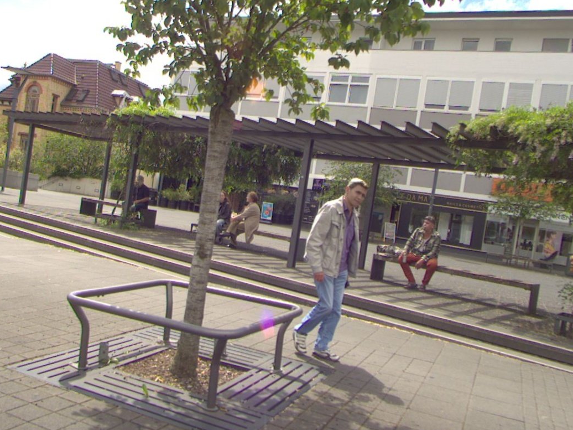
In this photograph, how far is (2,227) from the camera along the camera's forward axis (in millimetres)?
12436

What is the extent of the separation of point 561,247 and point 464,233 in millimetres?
4907

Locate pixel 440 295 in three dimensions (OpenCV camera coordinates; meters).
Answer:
(2.70, 1.37, 9.91)

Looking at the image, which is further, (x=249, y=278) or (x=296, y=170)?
(x=296, y=170)

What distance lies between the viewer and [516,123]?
25.7 feet

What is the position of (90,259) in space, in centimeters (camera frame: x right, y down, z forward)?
(-367, 79, 995)

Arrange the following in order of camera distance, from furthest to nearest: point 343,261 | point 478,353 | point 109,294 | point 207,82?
point 109,294 > point 478,353 > point 343,261 > point 207,82

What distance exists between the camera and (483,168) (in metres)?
9.23

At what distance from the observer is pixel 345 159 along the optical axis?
13169 millimetres

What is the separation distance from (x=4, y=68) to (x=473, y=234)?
25.4 metres

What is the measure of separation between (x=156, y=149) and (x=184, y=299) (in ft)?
30.2

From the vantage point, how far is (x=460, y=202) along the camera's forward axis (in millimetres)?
32184

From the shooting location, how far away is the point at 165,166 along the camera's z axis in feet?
56.0

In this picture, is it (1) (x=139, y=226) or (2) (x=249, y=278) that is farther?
(1) (x=139, y=226)

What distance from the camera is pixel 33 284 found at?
6844 millimetres

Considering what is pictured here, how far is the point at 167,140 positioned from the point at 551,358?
10.5 meters

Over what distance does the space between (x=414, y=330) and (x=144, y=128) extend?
8.18m

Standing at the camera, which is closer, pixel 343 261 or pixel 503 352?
pixel 343 261

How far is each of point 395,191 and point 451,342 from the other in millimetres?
27178

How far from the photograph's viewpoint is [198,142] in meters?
13.9

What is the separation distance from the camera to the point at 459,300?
378 inches

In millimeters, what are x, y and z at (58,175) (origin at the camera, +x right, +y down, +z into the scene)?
(-15644, -2635, 36300)

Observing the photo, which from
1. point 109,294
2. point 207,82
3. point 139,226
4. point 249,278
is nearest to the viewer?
point 207,82
